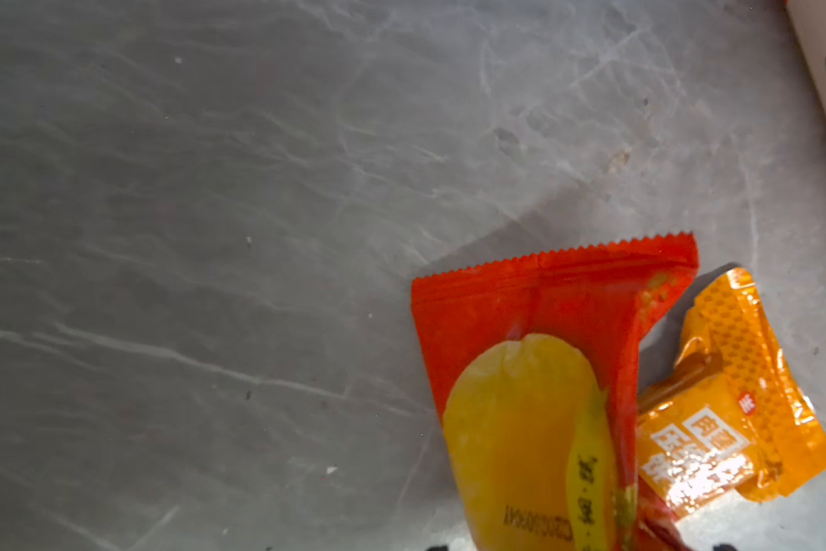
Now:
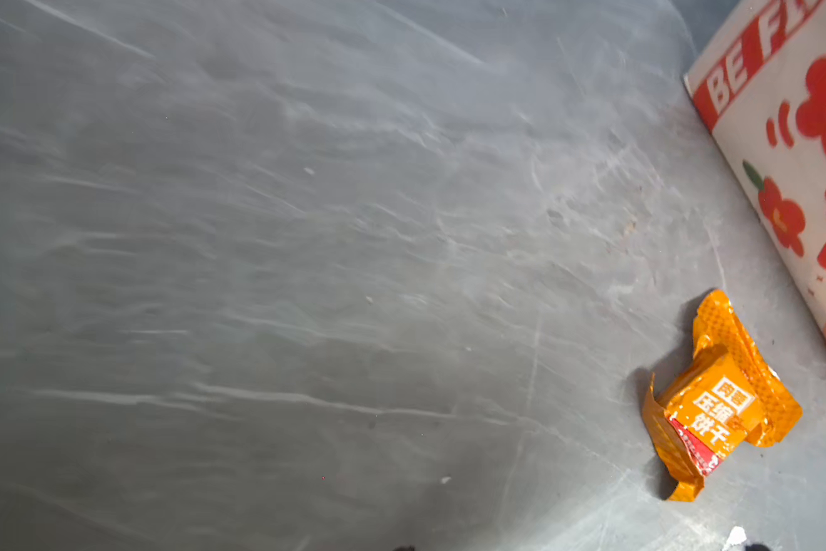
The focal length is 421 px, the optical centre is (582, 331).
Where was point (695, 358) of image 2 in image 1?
[676, 367]
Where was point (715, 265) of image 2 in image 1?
[746, 228]
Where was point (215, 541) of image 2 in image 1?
[83, 496]
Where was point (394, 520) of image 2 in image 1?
[270, 505]
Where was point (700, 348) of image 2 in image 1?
[687, 354]
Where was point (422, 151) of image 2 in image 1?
[326, 33]
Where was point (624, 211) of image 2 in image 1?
[615, 135]
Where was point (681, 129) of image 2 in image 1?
[732, 2]
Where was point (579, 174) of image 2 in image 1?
[551, 74]
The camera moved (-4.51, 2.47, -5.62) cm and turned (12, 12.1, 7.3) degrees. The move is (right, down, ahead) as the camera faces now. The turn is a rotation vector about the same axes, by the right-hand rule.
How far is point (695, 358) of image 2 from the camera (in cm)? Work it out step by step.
Same point in image 1: (676, 367)
Lens distortion: small
Corrected for the turn = (676, 367) rotated by (-12, -12.1, -7.3) degrees = (597, 450)
Parallax in x = 597 - 695 = -98 px
Pixels from centre = 597 - 582 = 15 px
Depth = (focal length * move right - pixels from centre * move ahead) / parallax = (421 * (-4.51) - 15 * (-5.62)) / (-98) = (-1898.71 - (-84.3)) / (-98) = -1814.41 / (-98) = 18.5 cm
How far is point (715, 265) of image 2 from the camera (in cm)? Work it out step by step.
Same point in image 1: (746, 228)
Lens distortion: small
Corrected for the turn = (746, 228) rotated by (-12, -12.1, -7.3) degrees = (639, 308)
Parallax in x = 639 - 715 = -76 px
Pixels from centre = 639 - 582 = 57 px
Depth = (focal length * move right - pixels from centre * move ahead) / parallax = (421 * (-4.51) - 57 * (-5.62)) / (-76) = (-1898.71 - (-320.34)) / (-76) = -1578.37 / (-76) = 20.8 cm
